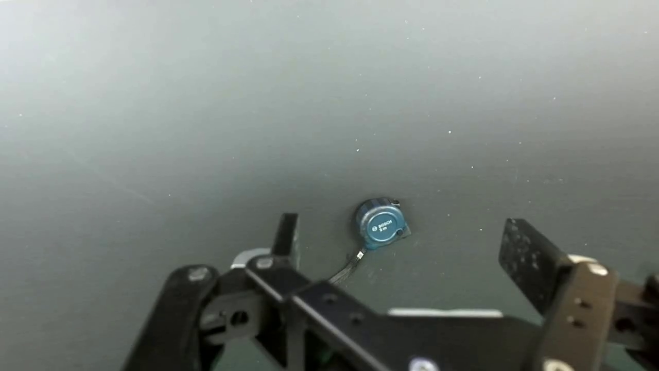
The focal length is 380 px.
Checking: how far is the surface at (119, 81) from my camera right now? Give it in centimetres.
41.7 centimetres.
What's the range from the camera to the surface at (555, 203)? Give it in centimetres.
54.3 centimetres.
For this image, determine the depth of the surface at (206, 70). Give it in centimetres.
42.5 centimetres.
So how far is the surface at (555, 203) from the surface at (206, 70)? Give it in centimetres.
50.2 centimetres.
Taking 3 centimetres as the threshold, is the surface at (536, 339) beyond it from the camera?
Yes.
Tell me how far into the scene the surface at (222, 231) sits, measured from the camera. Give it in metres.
0.487 metres.
